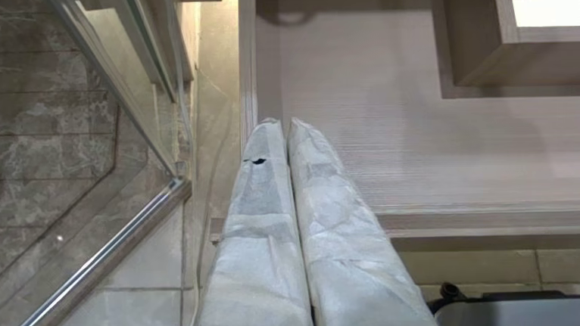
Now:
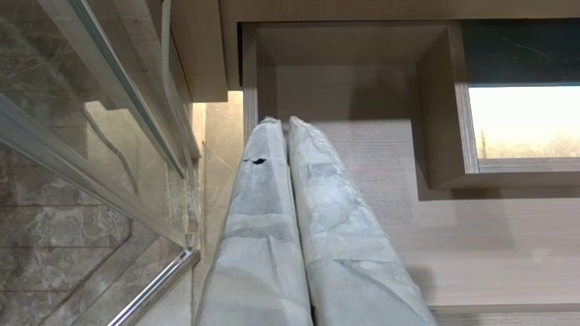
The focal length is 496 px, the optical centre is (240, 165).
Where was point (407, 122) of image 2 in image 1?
[428, 14]
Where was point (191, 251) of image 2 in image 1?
[181, 180]
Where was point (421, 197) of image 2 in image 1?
[445, 94]
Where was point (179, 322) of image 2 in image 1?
[169, 261]
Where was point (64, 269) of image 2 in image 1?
[40, 203]
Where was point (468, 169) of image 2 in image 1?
[504, 37]
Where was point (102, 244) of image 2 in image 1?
[83, 176]
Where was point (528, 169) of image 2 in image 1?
[577, 36]
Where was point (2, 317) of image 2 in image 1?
out of view
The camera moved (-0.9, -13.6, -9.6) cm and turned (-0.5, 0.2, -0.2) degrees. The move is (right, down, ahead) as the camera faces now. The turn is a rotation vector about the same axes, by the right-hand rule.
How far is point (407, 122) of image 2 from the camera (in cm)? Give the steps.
In image 1: (428, 14)
Lens distortion: small
Without the rotation = (428, 14) rotated by (0.5, -0.2, 0.2) degrees = (427, 10)
Disparity in y = 10 - 122 = -112 px
Pixels from centre = 10 - 165 = -155 px
Depth = (focal length × move down - pixels from centre × move ahead) / disparity = (496 × (-13.6) - (-155) × (-9.6)) / (-112) = (-6745.6 - 1488) / (-112) = -8233.6 / (-112) = 73.5 cm
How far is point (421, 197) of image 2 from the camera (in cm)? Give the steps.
In image 1: (445, 94)
Lens distortion: small
Without the rotation = (445, 94) rotated by (0.5, -0.2, 0.2) degrees = (443, 90)
Disparity in y = 90 - 197 = -107 px
Pixels from centre = 90 - 165 = -75 px
Depth = (focal length × move down - pixels from centre × move ahead) / disparity = (496 × (-13.6) - (-75) × (-9.6)) / (-107) = (-6745.6 - 720) / (-107) = -7465.6 / (-107) = 69.8 cm
